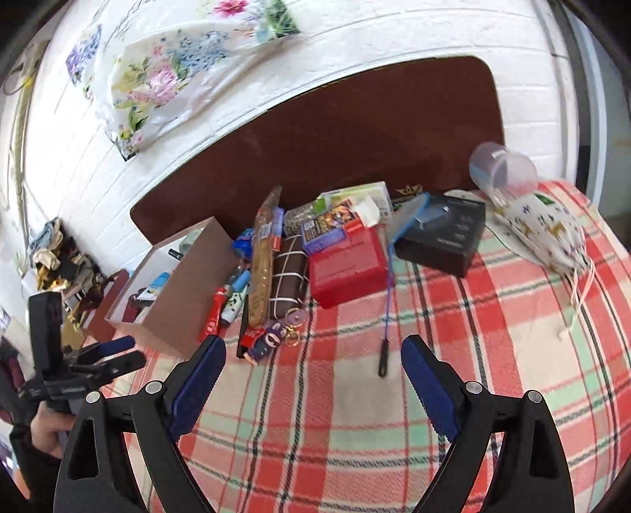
camera to the spot at pixel (x=455, y=419) longer than camera to the spot at pixel (x=256, y=369)? True or false?
=> False.
what is distance of the spot at pixel (x=281, y=429) to the camera
Round it.
=> 23 cm.
What depth would a depth sensor at the camera report for the spot at pixel (x=465, y=160)? Round it.
=> 31 cm.
Checking: how far is the spot at pixel (x=230, y=307) from my camera right now? Round it.
=> 40 cm.
Estimate the distance that separates the spot at pixel (x=178, y=120) and the spot at pixel (x=256, y=369). Round it.
=> 46 cm.
Which one is farther, camera-wise: the spot at pixel (x=326, y=73) or the spot at pixel (x=178, y=120)?
=> The spot at pixel (x=178, y=120).
Find the real distance, not the image one, between the spot at pixel (x=326, y=73) and the spot at pixel (x=230, y=307). Round it.
=> 42 cm.
The spot at pixel (x=465, y=160) from the spot at pixel (x=455, y=419), distance? Round it.
=> 40 cm.
